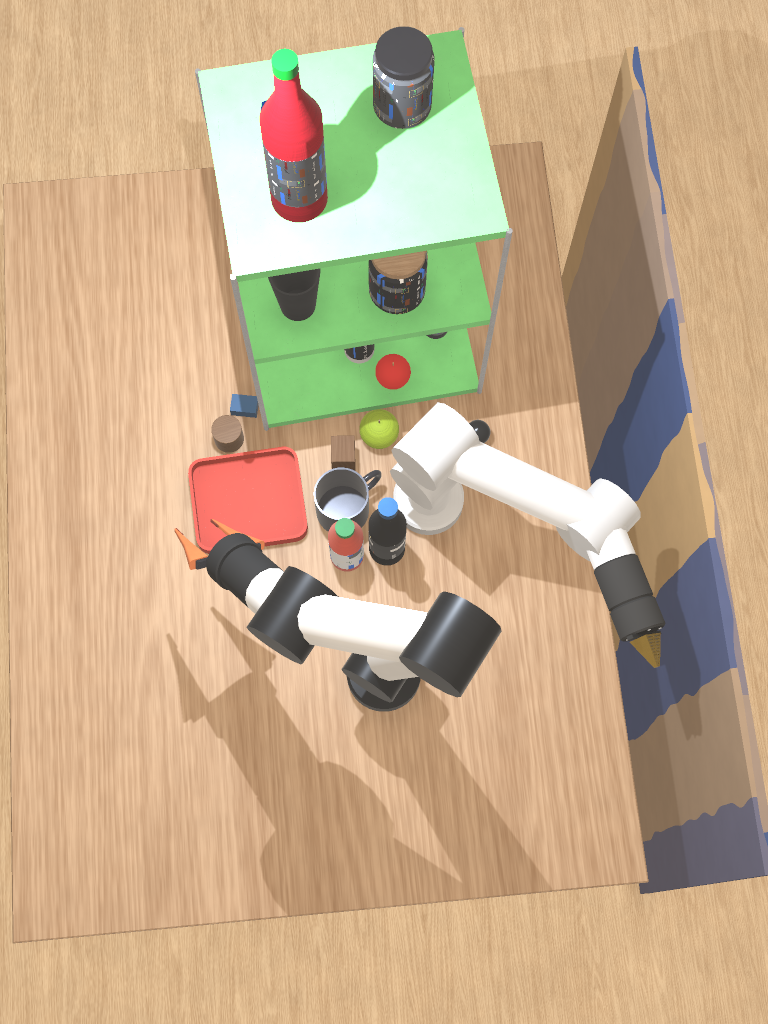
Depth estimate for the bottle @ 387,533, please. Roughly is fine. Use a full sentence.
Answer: The bottle @ 387,533 has a depth from the camera of 2.1m.
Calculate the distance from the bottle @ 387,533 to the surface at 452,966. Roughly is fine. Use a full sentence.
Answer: The estimated distance from the surface at 452,966 to the bottle @ 387,533 is 1.1m.
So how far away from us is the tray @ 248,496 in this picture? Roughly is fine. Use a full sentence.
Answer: The distance between the lens and the tray @ 248,496 is 2.3m.
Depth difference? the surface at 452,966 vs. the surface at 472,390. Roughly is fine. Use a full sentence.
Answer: The front-to-back separation from the surface at 472,390 back to the surface at 452,966 is 0.4m.
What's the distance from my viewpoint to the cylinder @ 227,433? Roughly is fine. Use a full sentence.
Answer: Relative to the camera, the cylinder @ 227,433 sits at a depth of 2.3m.
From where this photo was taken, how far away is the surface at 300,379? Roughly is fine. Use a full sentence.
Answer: The camera depth at the surface at 300,379 is 2.3m.
